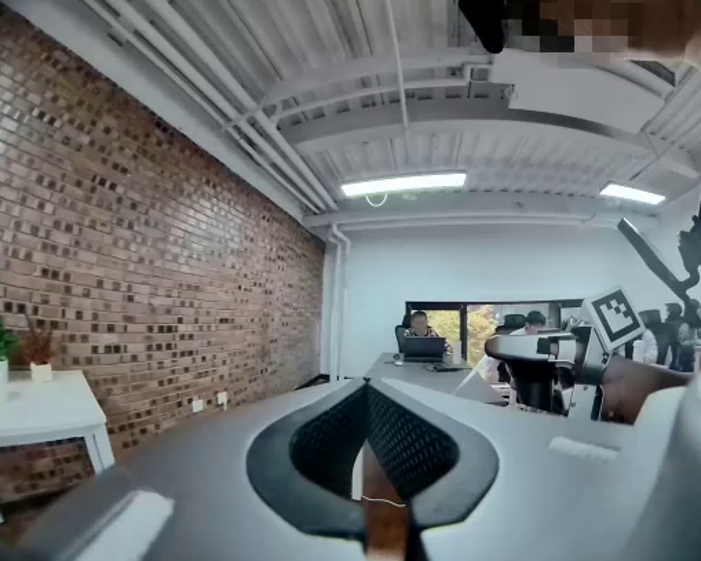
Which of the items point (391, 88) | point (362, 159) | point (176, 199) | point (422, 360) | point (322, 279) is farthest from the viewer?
point (322, 279)

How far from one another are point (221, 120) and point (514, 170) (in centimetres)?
321.3

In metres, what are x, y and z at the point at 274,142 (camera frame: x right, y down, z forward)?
(-0.695, -1.243, 1.631)

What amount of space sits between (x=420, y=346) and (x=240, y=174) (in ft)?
7.568

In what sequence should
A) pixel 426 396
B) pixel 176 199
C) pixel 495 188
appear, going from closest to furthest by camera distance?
pixel 426 396, pixel 176 199, pixel 495 188

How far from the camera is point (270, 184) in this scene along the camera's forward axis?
216.0 cm

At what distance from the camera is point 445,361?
1671 millimetres

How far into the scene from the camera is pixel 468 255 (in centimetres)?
280.0

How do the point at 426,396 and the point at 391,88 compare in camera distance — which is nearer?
the point at 426,396

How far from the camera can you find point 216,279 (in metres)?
1.573

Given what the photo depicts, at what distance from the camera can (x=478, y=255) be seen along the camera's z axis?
2.762 meters

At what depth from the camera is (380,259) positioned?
3138mm

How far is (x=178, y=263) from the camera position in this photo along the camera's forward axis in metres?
1.243

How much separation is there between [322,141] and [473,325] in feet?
9.696

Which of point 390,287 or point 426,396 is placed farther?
point 390,287

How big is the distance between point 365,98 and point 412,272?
7.421 feet

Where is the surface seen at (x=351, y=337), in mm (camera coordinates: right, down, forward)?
(17, 857, 3079)

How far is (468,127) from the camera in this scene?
1.389 m

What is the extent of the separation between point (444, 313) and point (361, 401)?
303.0 centimetres

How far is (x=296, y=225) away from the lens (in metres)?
2.743

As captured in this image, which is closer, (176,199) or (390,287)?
(176,199)

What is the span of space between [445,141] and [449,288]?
6.358ft

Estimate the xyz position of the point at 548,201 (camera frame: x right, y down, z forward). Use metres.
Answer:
(2.957, -1.195, 2.247)
